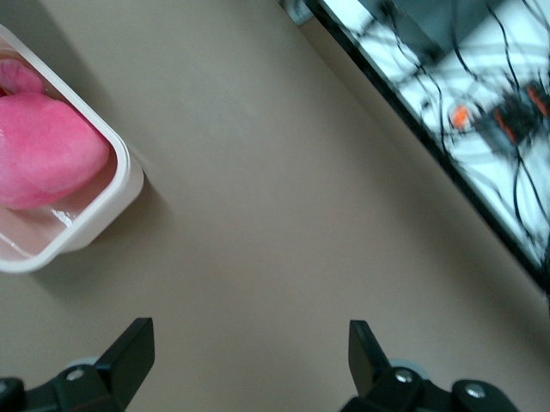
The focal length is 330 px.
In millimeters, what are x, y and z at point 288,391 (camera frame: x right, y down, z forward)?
(19, 314, 562)

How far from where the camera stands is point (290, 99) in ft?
1.994

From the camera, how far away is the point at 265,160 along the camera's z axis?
596 millimetres

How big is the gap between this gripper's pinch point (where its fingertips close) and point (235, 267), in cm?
42.2

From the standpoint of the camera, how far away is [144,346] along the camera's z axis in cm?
14.1

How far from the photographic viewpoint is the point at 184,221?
1.913ft

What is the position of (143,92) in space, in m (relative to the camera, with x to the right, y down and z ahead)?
(-0.242, -0.210, 0.602)

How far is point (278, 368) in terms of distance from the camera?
1.854 ft

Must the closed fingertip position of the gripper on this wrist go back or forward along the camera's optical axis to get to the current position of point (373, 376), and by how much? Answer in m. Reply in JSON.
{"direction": "back", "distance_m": 0.051}

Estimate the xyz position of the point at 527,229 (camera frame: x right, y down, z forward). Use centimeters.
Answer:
(43.5, 3.9, 57.3)

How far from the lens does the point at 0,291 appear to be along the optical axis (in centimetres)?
56.5

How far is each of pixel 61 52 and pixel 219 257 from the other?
1.559 feet

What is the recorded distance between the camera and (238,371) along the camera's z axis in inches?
22.17

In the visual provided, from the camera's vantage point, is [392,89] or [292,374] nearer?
[292,374]

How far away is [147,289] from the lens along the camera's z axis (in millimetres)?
571

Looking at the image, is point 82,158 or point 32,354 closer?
point 82,158

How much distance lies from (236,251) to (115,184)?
0.749 feet

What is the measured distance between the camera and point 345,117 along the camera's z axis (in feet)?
1.994

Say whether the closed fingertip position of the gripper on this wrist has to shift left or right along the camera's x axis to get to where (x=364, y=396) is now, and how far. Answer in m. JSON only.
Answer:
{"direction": "right", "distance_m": 0.036}

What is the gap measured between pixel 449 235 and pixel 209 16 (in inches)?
23.60

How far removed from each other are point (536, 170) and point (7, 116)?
32.54 inches

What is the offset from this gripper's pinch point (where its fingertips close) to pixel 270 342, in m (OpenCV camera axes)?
(-0.001, 0.173, 0.405)

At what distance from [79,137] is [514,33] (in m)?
0.720

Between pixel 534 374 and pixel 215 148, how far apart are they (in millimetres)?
686
